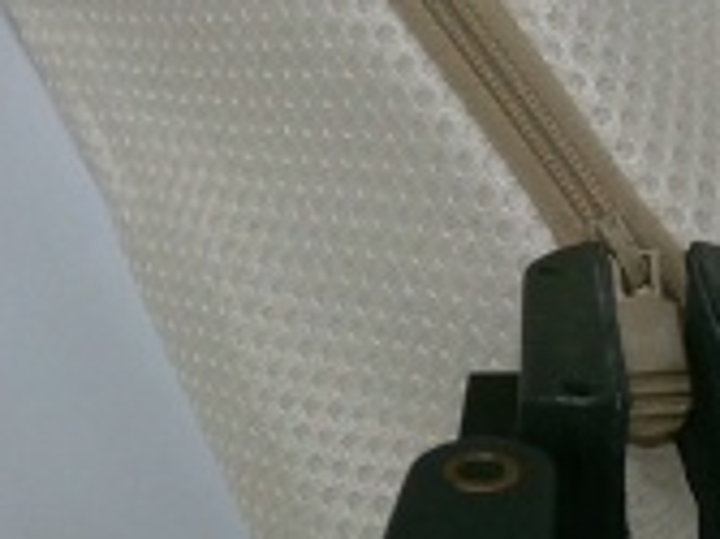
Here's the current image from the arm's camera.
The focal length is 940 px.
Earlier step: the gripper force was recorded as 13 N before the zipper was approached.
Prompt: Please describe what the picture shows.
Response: The picture shows a pale mesh fabric item with a tan zipper, whose pull is positioned between the dark jaws of a gripper, against a plain light bluish-grey area on the left.

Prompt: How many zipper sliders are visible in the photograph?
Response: There is one zipper slider visible.

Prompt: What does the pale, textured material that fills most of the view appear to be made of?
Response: Mesh fabric.

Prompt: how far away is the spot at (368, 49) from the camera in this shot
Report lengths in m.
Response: 0.120 m

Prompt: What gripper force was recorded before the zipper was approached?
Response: The recorded gripper force was 13 N.

